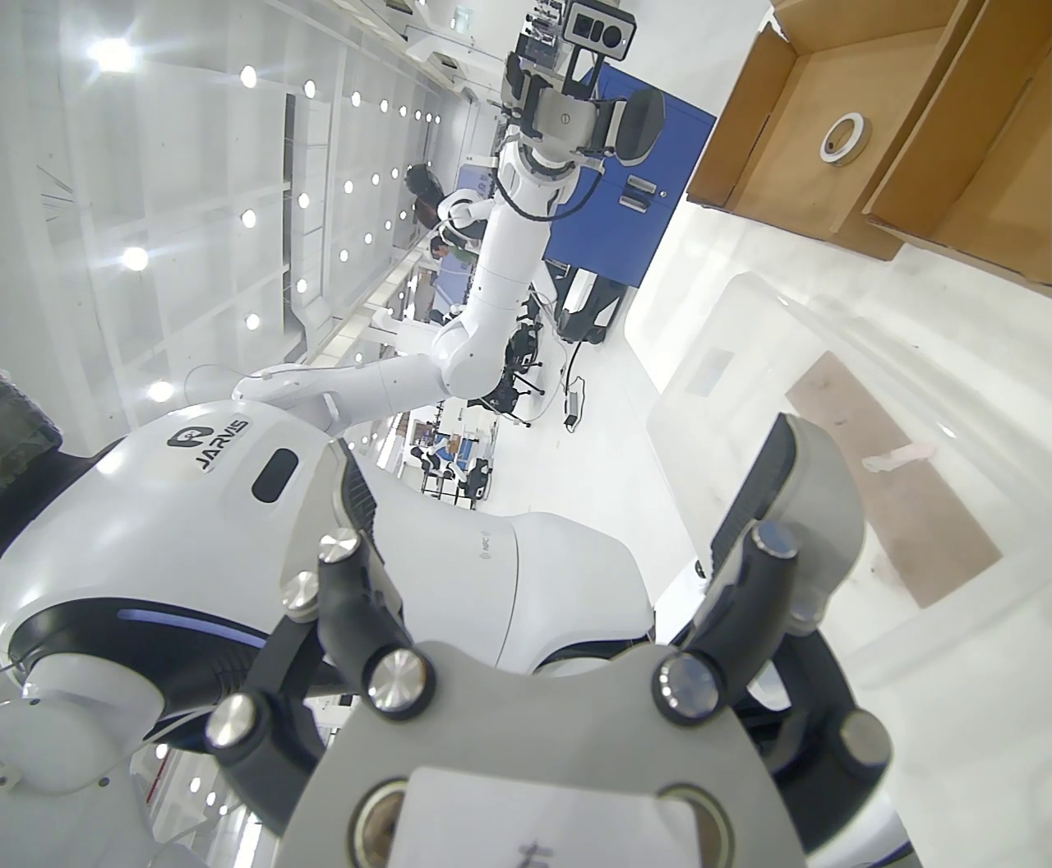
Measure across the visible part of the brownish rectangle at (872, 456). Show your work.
True size ≈ 20.6 cm
Edge pixels: (810, 369), (963, 584)
Size in pixels = √((963 - 810)² + (584 - 369)²) = 264 px
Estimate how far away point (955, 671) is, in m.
0.221
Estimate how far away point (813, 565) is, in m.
0.077
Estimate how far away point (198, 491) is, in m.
0.303
